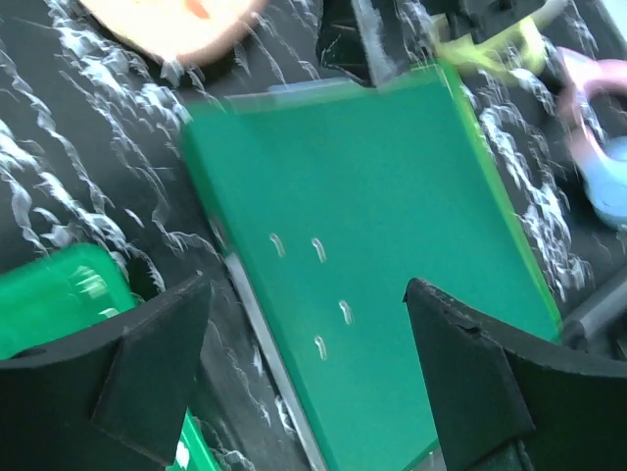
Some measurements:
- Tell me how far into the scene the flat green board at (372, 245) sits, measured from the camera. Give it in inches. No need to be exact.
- 13 inches
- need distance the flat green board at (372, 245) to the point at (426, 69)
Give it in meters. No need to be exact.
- 0.22 meters
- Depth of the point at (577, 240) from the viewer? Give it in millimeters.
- 443 millimeters
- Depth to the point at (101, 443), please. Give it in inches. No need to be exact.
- 3 inches
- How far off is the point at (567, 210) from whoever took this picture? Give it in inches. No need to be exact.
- 18 inches
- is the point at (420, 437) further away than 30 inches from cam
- no
